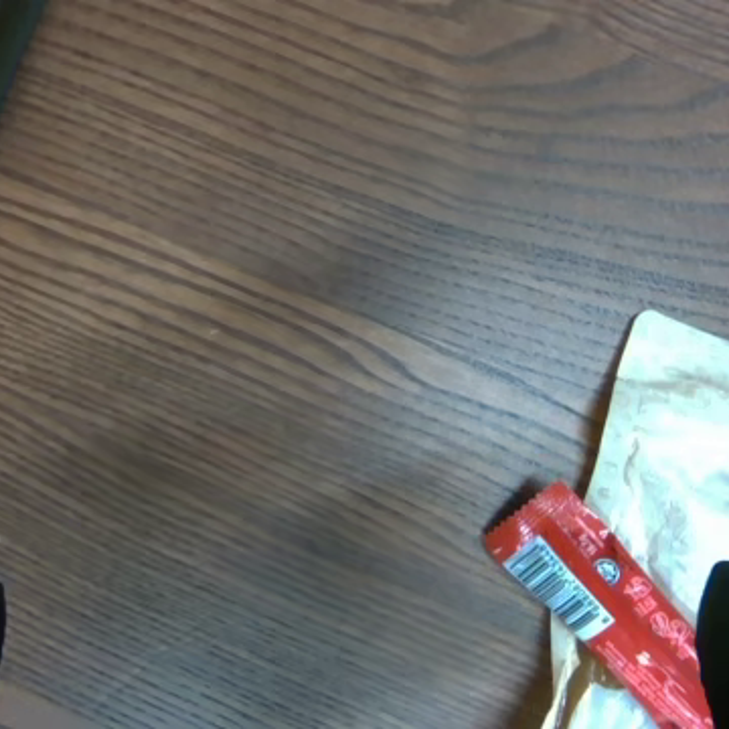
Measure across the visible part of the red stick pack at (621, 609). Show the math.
Physical size: about 2.8 cm
Endpoints: (585, 645), (651, 581)
Size in pixels = sqrt((651 - 585)^2 + (645 - 581)^2) = 92 px
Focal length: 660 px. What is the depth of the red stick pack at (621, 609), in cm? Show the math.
Depth = focal length * physical size / size in pixels = 660 * 2.8 / 92 = 20.1 cm
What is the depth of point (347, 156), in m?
0.229
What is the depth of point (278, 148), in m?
0.230
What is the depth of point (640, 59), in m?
0.228
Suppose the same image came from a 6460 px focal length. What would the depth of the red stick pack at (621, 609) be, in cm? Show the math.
Depth = focal length * physical size / size in pixels = 6460 * 2.8 / 92 = 196.6 cm
